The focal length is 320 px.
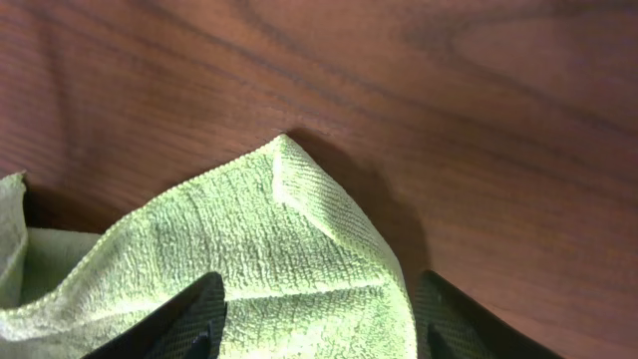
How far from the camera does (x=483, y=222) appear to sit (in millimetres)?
152

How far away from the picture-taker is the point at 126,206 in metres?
0.179

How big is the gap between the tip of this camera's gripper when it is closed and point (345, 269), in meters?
0.055

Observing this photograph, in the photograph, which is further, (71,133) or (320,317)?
(71,133)

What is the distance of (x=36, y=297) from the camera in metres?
0.181

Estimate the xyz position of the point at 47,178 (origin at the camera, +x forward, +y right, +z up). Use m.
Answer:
(0.186, -0.156, 0.000)

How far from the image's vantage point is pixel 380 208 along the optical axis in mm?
159

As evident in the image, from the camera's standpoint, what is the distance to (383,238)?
159mm

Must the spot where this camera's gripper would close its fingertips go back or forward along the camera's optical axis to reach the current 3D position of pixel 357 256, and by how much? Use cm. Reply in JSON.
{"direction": "forward", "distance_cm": 5.2}

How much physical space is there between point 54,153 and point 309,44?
159 millimetres

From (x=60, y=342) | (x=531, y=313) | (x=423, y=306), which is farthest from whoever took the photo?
(x=60, y=342)

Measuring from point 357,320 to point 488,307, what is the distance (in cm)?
6.3

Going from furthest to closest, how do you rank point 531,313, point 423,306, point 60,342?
point 60,342 → point 531,313 → point 423,306

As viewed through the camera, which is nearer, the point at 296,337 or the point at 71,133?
the point at 296,337

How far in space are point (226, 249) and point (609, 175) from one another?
0.179 metres

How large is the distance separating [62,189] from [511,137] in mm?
242

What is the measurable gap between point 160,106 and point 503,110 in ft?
0.574

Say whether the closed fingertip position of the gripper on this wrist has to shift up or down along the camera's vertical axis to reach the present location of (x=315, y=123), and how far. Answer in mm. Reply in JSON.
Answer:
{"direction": "up", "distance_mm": 63}

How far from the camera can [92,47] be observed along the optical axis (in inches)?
7.18

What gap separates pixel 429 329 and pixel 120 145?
0.585 feet

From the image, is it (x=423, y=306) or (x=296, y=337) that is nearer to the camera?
(x=423, y=306)

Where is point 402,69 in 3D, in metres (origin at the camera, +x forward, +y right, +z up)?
(0.158, 0.042, 0.053)

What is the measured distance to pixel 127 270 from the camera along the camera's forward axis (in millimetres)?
161

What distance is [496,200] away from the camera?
151mm

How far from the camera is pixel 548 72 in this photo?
14.8 centimetres

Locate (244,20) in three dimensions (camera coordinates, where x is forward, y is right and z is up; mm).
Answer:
(169, -37, 83)

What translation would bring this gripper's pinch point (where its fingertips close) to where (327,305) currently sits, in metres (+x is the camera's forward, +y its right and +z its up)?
(0.055, 0.006, -0.024)
